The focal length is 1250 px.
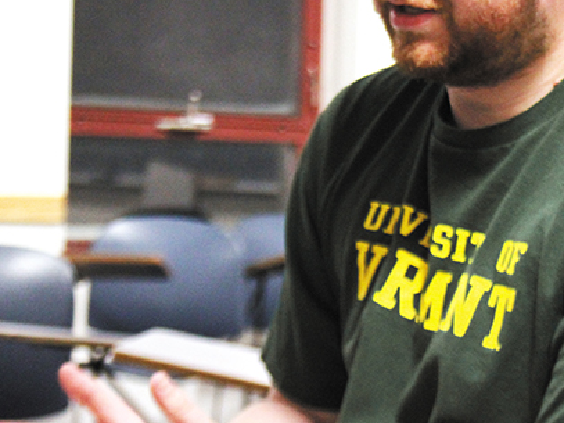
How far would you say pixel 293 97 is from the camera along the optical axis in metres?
5.11

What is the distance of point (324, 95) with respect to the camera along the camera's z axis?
5.10m

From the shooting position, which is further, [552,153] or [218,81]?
[218,81]

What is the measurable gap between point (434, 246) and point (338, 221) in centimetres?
18

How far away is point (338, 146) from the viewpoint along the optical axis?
133 cm

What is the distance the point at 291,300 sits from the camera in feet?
4.50

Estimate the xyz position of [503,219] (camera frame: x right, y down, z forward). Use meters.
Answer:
(0.19, 0.01, 1.06)

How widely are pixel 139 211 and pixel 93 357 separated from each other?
5.91ft

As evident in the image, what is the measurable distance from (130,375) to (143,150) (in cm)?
128

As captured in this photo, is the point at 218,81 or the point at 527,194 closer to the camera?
the point at 527,194

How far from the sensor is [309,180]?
1.35 metres

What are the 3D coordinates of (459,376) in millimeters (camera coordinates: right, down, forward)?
(147, 137, 1040)

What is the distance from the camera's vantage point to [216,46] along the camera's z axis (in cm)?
497

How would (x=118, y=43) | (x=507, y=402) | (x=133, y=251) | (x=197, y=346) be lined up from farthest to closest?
(x=118, y=43) > (x=133, y=251) > (x=197, y=346) > (x=507, y=402)

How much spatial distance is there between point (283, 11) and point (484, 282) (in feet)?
13.6

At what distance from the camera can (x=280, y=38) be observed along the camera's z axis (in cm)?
509

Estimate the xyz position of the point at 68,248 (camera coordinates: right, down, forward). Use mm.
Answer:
(-793, 137, 4792)

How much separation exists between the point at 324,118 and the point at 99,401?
1.41 feet

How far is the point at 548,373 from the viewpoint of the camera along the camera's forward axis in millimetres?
1003

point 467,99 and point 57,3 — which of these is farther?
point 57,3

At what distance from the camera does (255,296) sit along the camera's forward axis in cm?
393

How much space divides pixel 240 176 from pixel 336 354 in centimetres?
370

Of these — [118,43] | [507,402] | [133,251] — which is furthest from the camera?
[118,43]
